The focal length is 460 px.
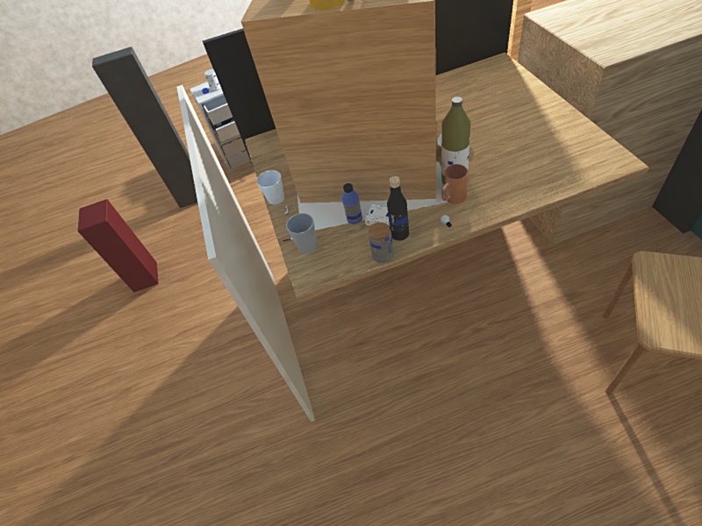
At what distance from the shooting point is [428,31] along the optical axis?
1.110m

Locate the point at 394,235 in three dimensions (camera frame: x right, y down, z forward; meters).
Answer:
(0.137, -0.087, 1.446)

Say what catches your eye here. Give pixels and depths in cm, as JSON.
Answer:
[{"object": "mug", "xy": [454, 187], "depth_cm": 146.1}, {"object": "bottle", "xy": [351, 204], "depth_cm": 145.9}, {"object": "cup", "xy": [274, 191], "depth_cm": 159.3}]

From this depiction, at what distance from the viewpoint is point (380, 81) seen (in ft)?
4.031

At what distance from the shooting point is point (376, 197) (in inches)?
61.86

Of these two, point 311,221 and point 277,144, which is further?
point 277,144

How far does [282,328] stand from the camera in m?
2.079

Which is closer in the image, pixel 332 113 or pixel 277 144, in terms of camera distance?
pixel 332 113

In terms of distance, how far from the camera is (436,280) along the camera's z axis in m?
2.426

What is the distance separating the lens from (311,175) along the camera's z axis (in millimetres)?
1523

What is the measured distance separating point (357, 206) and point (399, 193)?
0.196 m

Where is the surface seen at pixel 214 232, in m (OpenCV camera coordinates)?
(-0.371, -0.082, 1.242)

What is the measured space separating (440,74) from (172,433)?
6.653 ft

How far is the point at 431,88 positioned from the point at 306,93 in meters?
0.344

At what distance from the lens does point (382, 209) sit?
1513mm

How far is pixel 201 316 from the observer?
2.508 m

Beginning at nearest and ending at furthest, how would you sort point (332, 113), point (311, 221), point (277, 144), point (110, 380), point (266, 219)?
1. point (332, 113)
2. point (311, 221)
3. point (277, 144)
4. point (110, 380)
5. point (266, 219)

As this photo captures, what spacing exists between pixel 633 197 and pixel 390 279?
1.329 metres
